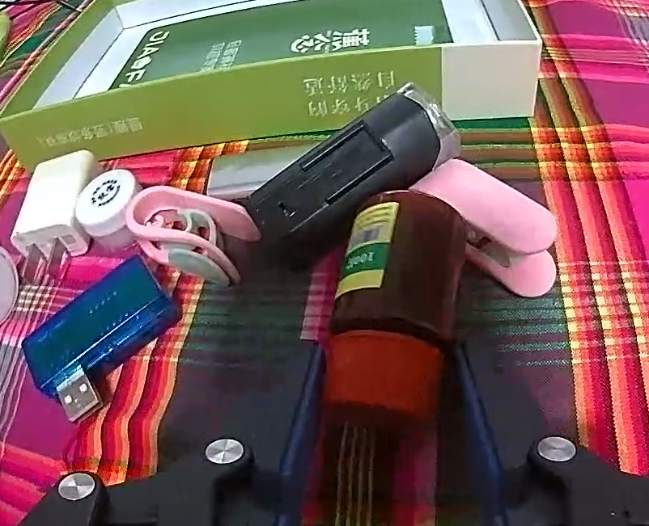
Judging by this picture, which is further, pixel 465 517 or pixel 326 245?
pixel 326 245

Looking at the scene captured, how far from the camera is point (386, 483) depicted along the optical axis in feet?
0.369

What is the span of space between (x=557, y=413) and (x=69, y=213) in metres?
0.172

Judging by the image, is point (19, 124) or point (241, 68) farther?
point (19, 124)

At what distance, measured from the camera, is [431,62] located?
0.161 metres

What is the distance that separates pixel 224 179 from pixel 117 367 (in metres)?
0.073

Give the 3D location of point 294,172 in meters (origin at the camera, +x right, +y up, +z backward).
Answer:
(-0.009, 0.027, -0.147)

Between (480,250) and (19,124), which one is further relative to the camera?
(19,124)

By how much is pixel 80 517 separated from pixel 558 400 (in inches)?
4.36

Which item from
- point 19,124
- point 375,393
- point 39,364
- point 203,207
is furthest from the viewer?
point 19,124

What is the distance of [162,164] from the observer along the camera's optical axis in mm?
199

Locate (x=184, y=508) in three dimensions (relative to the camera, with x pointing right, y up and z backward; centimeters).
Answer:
(-2.2, -3.8, -6.8)

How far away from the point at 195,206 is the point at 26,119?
10.5 centimetres

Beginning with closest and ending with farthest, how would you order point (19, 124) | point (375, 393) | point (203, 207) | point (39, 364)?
point (375, 393) → point (39, 364) → point (203, 207) → point (19, 124)

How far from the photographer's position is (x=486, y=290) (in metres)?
0.138

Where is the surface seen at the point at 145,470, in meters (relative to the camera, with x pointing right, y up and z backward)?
(-0.051, -0.058, -0.125)

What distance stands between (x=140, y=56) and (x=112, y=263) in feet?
0.507

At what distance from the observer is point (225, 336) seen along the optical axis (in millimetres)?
146

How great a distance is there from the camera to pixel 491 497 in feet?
0.238

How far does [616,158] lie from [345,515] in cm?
15.0

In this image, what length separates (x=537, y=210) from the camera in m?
0.124

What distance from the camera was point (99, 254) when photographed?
17.7cm

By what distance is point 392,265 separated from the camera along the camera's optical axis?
11.4 cm
